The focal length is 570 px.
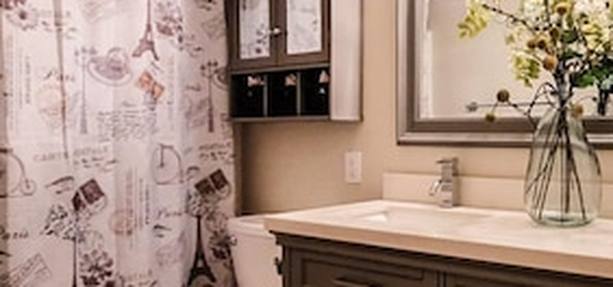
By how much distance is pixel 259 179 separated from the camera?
2.66 meters

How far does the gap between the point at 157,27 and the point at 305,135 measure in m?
0.67

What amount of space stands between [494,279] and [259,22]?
156 centimetres

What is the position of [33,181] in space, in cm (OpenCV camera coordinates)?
(-80, 12, 205)

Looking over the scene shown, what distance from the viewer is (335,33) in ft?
6.99

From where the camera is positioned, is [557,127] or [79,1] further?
[79,1]

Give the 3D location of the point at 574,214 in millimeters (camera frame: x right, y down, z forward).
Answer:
(705, 187, 1395)

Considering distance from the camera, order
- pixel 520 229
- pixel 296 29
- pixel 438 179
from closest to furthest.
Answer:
1. pixel 520 229
2. pixel 438 179
3. pixel 296 29

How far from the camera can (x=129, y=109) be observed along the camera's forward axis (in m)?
2.26

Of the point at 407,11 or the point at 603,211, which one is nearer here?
the point at 603,211

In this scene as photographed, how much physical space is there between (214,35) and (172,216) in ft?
2.43

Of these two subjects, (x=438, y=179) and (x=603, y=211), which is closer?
(x=603, y=211)

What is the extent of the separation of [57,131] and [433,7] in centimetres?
129

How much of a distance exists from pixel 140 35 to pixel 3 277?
892 mm

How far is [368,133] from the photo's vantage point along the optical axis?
86.5 inches

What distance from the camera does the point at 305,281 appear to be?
165 centimetres

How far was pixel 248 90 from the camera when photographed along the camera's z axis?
2507 millimetres

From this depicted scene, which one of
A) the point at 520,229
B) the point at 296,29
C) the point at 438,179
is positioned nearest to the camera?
the point at 520,229

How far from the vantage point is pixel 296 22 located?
7.45ft

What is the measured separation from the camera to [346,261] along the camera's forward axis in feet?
5.02

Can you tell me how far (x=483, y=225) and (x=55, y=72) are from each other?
1.45 metres

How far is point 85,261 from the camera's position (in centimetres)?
217

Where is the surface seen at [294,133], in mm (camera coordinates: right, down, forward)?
(-27, -40, 2492)
